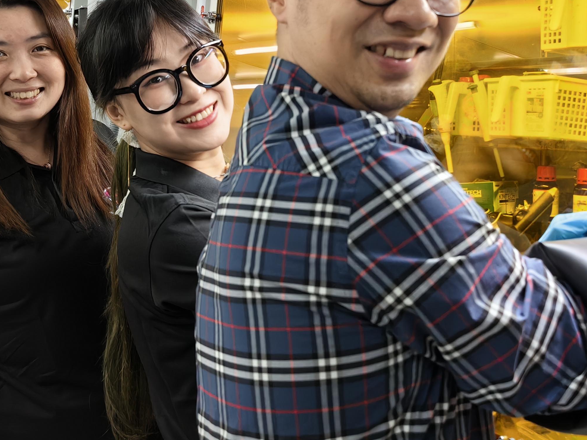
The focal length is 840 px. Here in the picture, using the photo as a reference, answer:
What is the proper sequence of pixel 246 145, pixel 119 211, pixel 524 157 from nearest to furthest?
pixel 246 145
pixel 119 211
pixel 524 157

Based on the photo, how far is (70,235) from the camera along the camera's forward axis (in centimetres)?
178

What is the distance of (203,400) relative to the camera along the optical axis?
3.59ft

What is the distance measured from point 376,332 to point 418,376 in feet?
0.25

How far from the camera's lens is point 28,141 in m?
1.86

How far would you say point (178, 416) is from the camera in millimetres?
1453

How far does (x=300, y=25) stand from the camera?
1.04 metres

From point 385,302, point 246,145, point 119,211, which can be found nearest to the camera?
point 385,302

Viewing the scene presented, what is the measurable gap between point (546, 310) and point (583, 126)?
0.99m

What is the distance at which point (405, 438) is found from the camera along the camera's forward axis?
3.11 ft

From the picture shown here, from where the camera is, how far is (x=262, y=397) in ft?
3.15

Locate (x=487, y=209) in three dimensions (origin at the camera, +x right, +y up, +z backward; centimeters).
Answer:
(46, 3, -200)

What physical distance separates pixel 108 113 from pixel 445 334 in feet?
3.41

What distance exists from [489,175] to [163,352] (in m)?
0.99

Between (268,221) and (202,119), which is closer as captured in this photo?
(268,221)

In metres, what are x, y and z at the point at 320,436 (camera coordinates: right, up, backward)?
(0.03, -0.24, -0.94)

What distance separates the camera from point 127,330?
1618 mm

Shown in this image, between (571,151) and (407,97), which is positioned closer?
(407,97)

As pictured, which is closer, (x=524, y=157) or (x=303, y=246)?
(x=303, y=246)

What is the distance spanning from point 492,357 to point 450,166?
128cm

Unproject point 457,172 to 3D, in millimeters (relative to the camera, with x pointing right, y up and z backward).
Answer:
(413, 121, -2118)

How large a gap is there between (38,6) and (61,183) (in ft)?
1.28

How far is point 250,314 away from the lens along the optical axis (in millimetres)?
958
